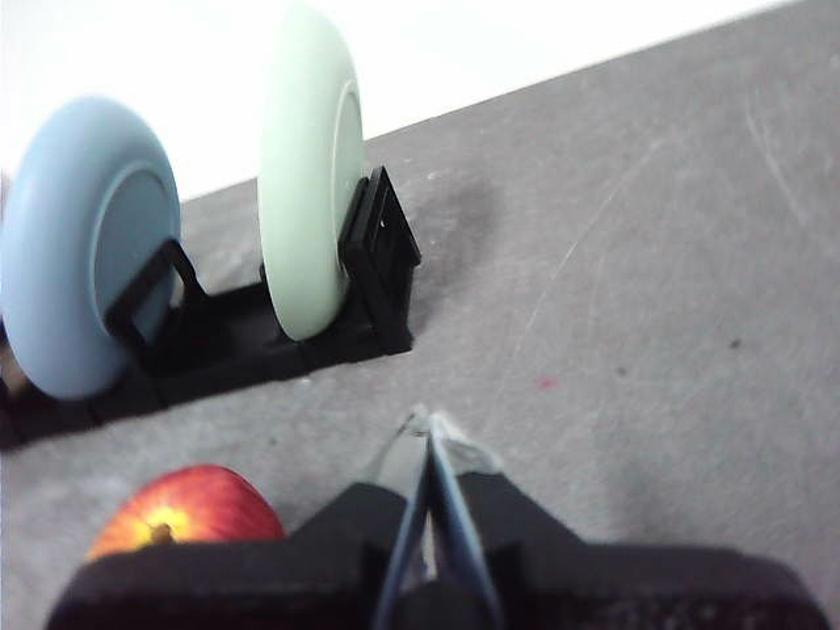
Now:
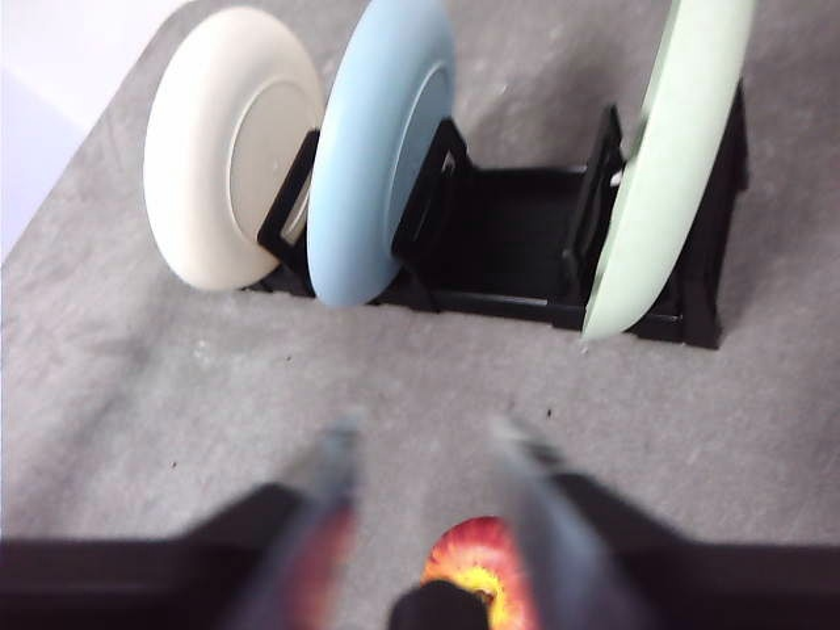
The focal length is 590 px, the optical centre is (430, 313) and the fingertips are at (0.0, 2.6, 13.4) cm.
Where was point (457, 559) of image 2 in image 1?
[139, 510]
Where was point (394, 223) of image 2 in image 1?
[105, 298]
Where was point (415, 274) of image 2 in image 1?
[137, 364]
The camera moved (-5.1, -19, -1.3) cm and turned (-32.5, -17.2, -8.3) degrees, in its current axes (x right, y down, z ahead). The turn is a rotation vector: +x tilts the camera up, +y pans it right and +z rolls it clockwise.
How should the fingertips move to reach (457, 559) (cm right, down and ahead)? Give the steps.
Same point in image 1: (139, 510)
Lens distortion: small
Without the rotation = (139, 510) rotated by (32.5, 17.2, 8.3) degrees = (341, 134)
Shift in y = 134 − 559 = -425 px
Pixels from centre = 134 − 313 = -179 px
Depth = (focal length × move down − pixels from centre × move ahead) / shift = (590 × (-19) − (-179) × (-1.3)) / (-425) = (-11210 − 232.7) / (-425) = -11442.7 / (-425) = 26.9 cm
Right of the camera = (x − centre x) × depth / focal length = (457 − 430) × 26.9 / 590 = 1.2 cm
Down from the camera = (y − centre y) × depth / focal length = (559 − 313) × 26.9 / 590 = 11.2 cm
Offset = (right, down, depth) − fingertips = (1.2, 11.2, 26.9) − (0.0, 2.6, 13.4) = (1.2, 8.6, 13.5) cm
Between the fingers? no
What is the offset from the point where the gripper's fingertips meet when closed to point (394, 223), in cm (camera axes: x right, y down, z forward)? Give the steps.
Same point in image 1: (105, 298)
Lens distortion: small
Without the rotation = (105, 298) rotated by (32.5, 17.2, 8.3) degrees = (301, -102)
Shift in y = -102 − 223 = -325 px
Pixels from centre = -102 − 313 = -415 px
Depth = (focal length × move down − pixels from centre × move ahead) / shift = (590 × (-19) − (-415) × (-1.3)) / (-325) = (-11210 − 539.5) / (-325) = -11749.5 / (-325) = 36.2 cm
Right of the camera = (x − centre x) × depth / focal length = (394 − 430) × 36.2 / 590 = -2.2 cm
Down from the camera = (y − centre y) × depth / focal length = (223 − 313) × 36.2 / 590 = -5.5 cm
Offset = (right, down, depth) − fingertips = (-2.2, -5.5, 36.2) − (0.0, 2.6, 13.4) = (-2.2, -8.1, 22.8) cm
Between the fingers? no
